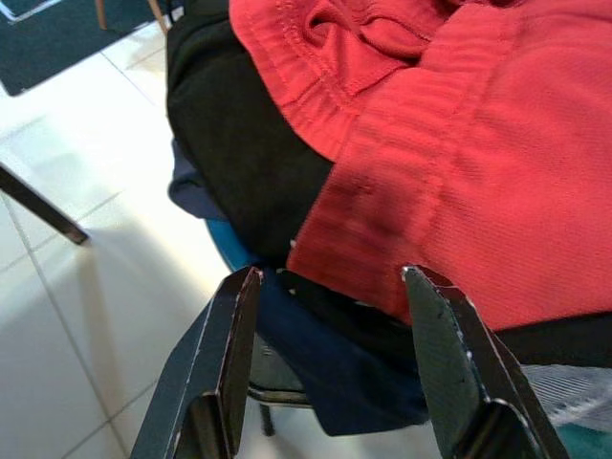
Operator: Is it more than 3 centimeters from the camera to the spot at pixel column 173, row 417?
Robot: yes
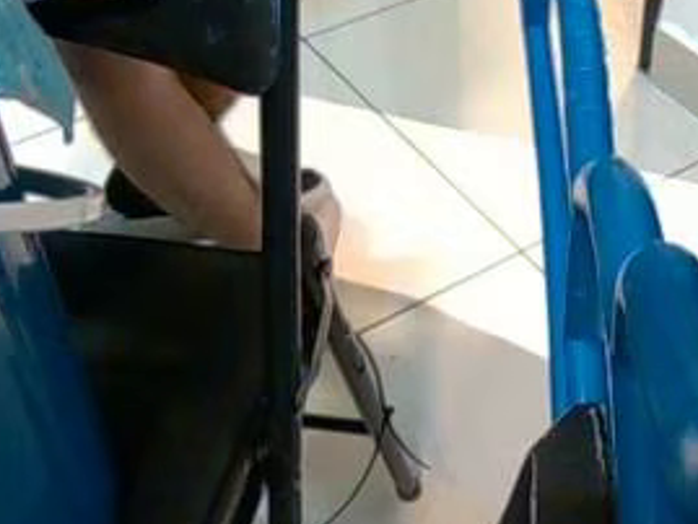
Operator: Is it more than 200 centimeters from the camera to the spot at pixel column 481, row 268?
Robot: no
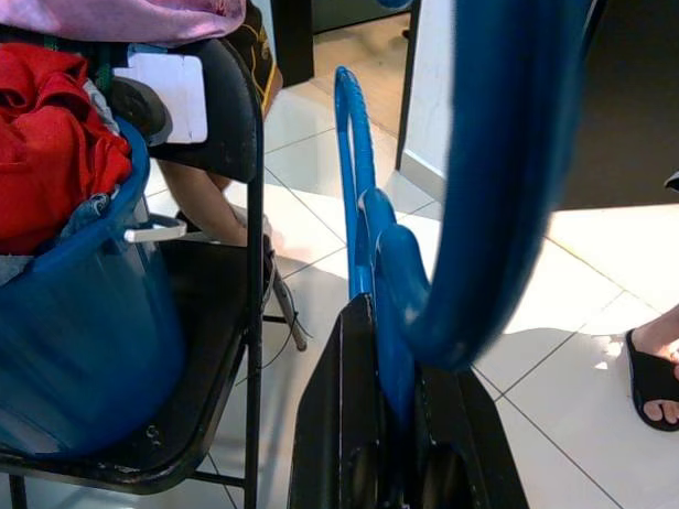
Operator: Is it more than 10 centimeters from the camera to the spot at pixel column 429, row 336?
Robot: no
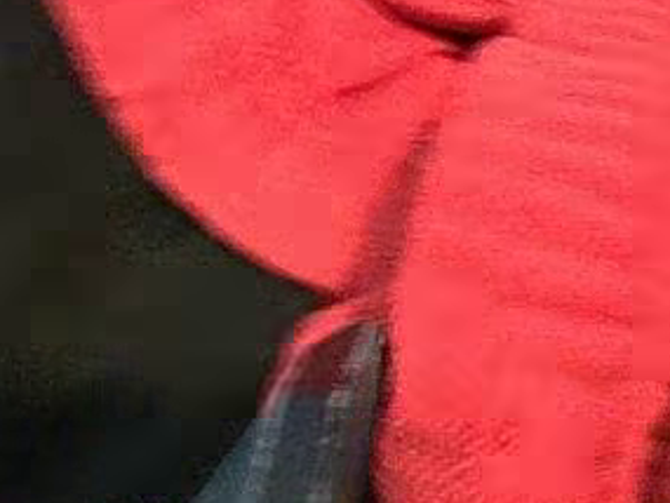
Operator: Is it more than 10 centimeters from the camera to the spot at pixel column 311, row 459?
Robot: no
